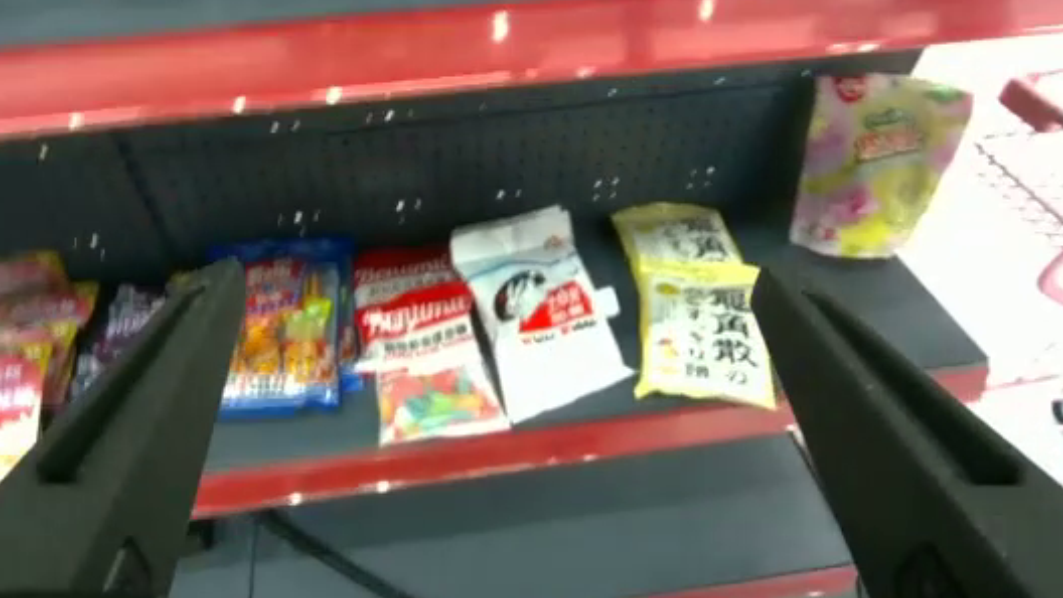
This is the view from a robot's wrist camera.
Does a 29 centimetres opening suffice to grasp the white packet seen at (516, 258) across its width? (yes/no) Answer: yes
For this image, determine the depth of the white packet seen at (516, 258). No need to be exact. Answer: 72 centimetres
